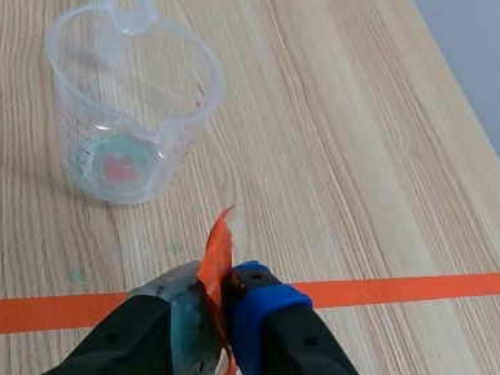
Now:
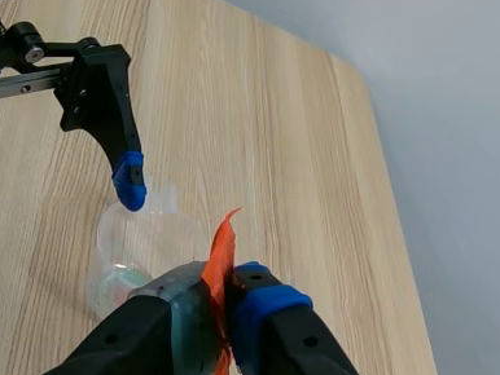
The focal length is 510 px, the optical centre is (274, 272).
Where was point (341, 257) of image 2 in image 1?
[380, 90]
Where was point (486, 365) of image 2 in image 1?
out of view
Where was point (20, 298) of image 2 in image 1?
out of view
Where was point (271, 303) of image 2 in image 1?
on the gripper
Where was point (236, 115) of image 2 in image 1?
out of view
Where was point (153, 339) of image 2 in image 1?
on the gripper
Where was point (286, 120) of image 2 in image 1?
out of view
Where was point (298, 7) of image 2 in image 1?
out of view
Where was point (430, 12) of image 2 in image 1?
out of view
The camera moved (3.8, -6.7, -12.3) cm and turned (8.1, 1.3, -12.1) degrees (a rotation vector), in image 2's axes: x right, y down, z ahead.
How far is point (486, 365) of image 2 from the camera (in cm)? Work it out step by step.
Same point in image 1: out of view, so can't triangulate
Estimated depth ≈ 120.0 cm
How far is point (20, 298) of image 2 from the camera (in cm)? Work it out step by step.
Same point in image 1: out of view, so can't triangulate
Estimated depth ≈ 42.2 cm
